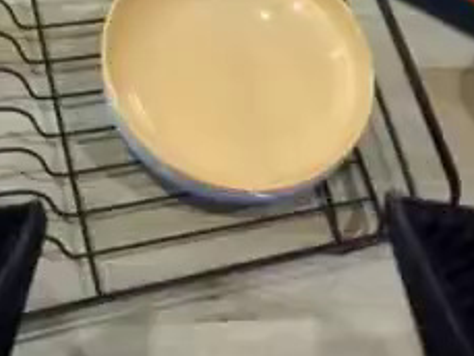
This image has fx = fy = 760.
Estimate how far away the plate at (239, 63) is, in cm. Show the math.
Actual span ≈ 17.2 cm
Edges: (104, 73), (371, 73)
Span in the image = 371 - 104 = 267 px
Distance = focal length × actual span / span in the image = 760 × 17.2 / 267 = 49.0 cm
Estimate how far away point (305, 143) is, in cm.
47.7
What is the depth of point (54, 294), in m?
0.461
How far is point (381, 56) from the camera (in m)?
0.566
